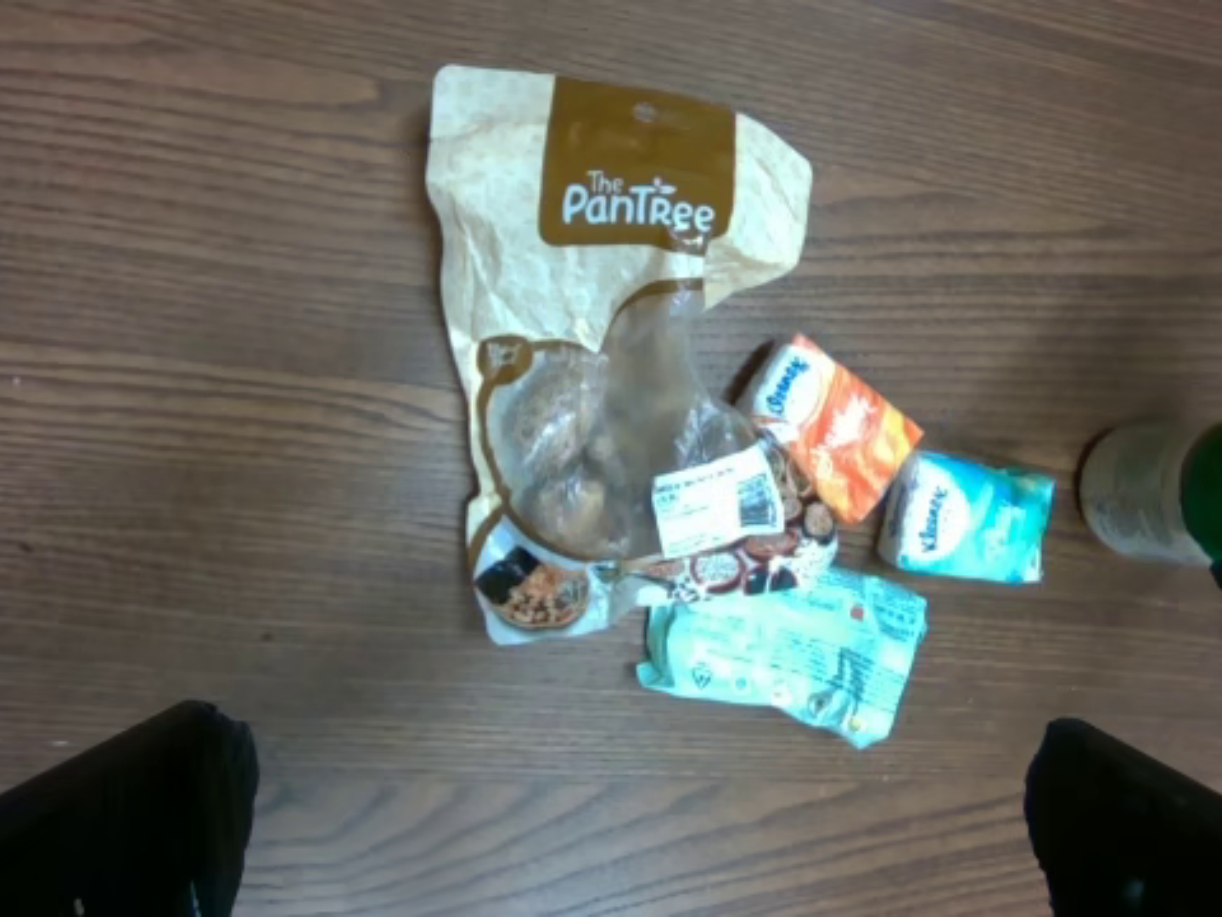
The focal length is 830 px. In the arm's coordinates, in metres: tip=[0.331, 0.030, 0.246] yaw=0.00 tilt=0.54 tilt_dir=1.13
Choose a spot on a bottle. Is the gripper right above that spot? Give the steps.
Bottle: pixel (1202, 495)
Going straight down, the gripper lands at: (477, 562)
Offset right in the image ≈ 0.295 m
Offset up in the image ≈ 0.030 m
Image right, in the arm's axes = (cos(yaw), sin(yaw)) = (cos(0.00), sin(0.00)) = (1.000, 0.000)
Image up, in the arm's axes = (-sin(yaw), cos(yaw)) = (0.000, 1.000)
Move = offset right × image right + offset up × image up = 0.295 × (1.000, 0.000) + 0.030 × (0.000, 1.000) = (0.295, 0.030) m
New position = tip + move = (0.331, 0.030) + (0.295, 0.030) = (0.626, 0.060) m
Distance to move = √(0.295² + 0.030²) = 0.297 m
Lined up (within 0.02 m)? 0.297 ≥ 0.02, so no
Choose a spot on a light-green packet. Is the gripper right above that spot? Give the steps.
Light-green packet: pixel (800, 650)
Going straight down, the gripper lands at: (477, 562)
Offset right in the image ≈ 0.132 m
Offset up in the image ≈ -0.037 m
Image right, in the arm's axes = (cos(yaw), sin(yaw)) = (cos(0.00), sin(0.00)) = (1.000, 0.000)
Image up, in the arm's axes = (-sin(yaw), cos(yaw)) = (0.000, 1.000)
Move = offset right × image right + offset up × image up = 0.132 × (1.000, 0.000) + (-0.037) × (0.000, 1.000) = (0.132, -0.037) m
New position = tip + move = (0.331, 0.030) + (0.132, -0.037) = (0.463, -0.007) m
Distance to move = √(0.132² + (-0.037)²) = 0.137 m
Lined up (within 0.02 m)? 0.137 ≥ 0.02, so no
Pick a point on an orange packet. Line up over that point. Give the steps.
Orange packet: pixel (846, 436)
Going straight down, the gripper lands at: (477, 562)
Offset right in the image ≈ 0.152 m
Offset up in the image ≈ 0.053 m
Image right, in the arm's axes = (cos(yaw), sin(yaw)) = (cos(0.00), sin(0.00)) = (1.000, 0.000)
Image up, in the arm's axes = (-sin(yaw), cos(yaw)) = (0.000, 1.000)
Move = offset right × image right + offset up × image up = 0.152 × (1.000, 0.000) + 0.053 × (0.000, 1.000) = (0.152, 0.053) m
New position = tip + move = (0.331, 0.030) + (0.152, 0.053) = (0.483, 0.083) m
Distance to move = √(0.152² + 0.053²) = 0.161 m
Lined up before moving (within 0.02 m)? 0.161 ≥ 0.02, so no
